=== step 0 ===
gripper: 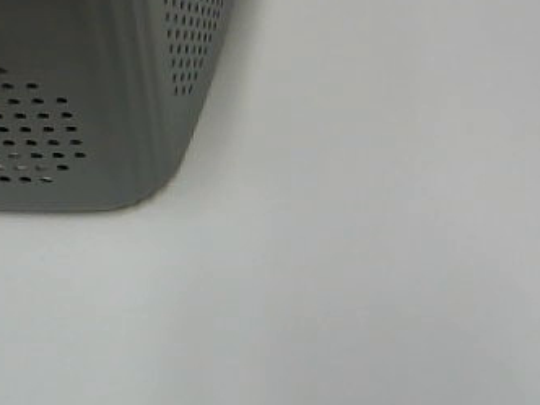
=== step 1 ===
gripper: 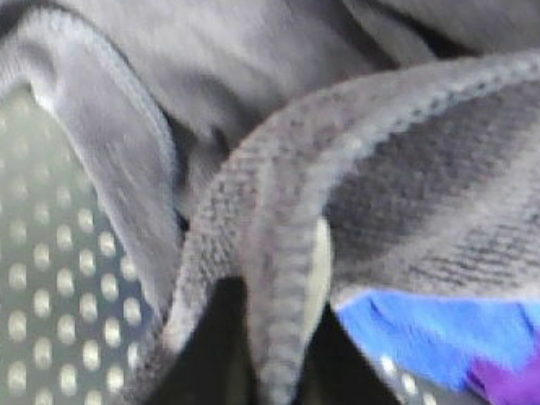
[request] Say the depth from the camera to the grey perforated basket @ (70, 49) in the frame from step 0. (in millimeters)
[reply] The depth is 318mm.
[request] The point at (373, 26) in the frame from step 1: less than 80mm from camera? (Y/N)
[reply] N
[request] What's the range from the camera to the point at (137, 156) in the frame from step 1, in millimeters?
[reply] 254mm from the camera.
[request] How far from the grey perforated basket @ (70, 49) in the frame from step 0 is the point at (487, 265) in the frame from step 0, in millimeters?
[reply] They're about 229mm apart.
